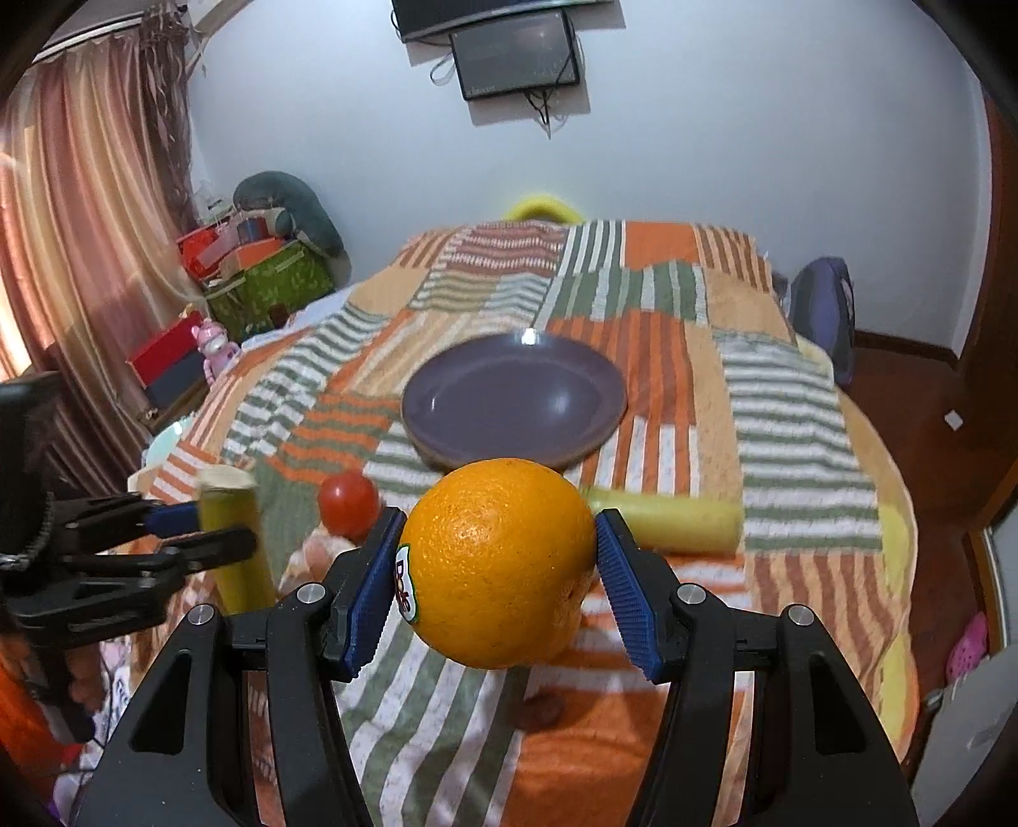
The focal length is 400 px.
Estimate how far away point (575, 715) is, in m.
0.16
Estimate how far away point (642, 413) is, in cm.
30.4
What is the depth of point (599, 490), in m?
0.24
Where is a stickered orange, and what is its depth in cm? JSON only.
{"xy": [499, 562], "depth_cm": 8.6}
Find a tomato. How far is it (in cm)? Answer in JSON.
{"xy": [346, 502], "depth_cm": 24.9}
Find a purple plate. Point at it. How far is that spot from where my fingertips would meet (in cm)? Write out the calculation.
Where the fingertips would meet: at (501, 530), depth ~ 12.9 cm
Purple plate: at (511, 398), depth ~ 34.8 cm
Ahead = object depth - fingertip depth = 34.8 - 12.9 = 21.9 cm
Right of the fingertips ~ 1.1 cm
Down from the fingertips ~ -5.7 cm
Straight-line distance = sqrt(ahead**2 + right**2 + down**2) = sqrt(21.9**2 + 1.1**2 + (-5.7)**2) = 22.7 cm
